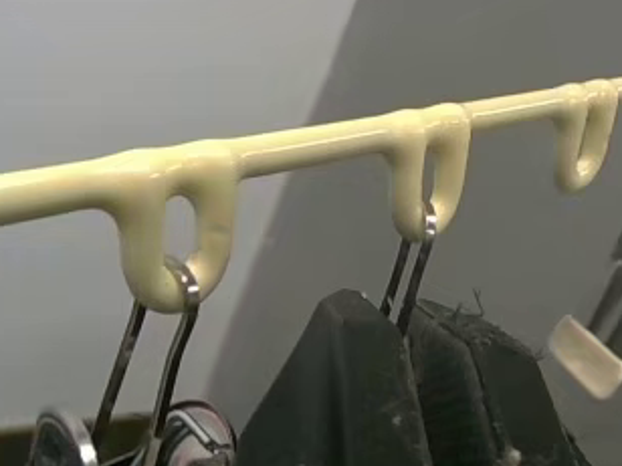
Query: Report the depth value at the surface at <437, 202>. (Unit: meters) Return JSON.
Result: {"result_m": 0.111}
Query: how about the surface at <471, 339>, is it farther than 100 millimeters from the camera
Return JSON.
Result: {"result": false}
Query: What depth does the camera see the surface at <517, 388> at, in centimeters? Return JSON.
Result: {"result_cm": 7.9}
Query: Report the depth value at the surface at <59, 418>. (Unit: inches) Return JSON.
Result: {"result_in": 5.4}
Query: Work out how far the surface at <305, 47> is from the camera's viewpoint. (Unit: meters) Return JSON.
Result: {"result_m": 0.933}
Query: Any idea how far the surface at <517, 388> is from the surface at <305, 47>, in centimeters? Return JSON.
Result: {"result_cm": 88.5}
